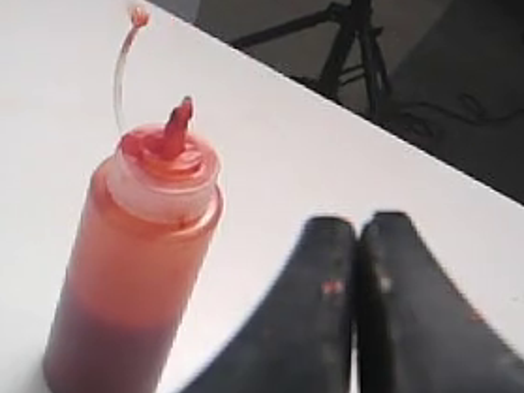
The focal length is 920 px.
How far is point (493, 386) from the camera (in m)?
0.075
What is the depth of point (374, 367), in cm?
9.1
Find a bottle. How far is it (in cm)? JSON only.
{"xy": [130, 264], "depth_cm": 46.8}
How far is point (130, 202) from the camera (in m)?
0.456
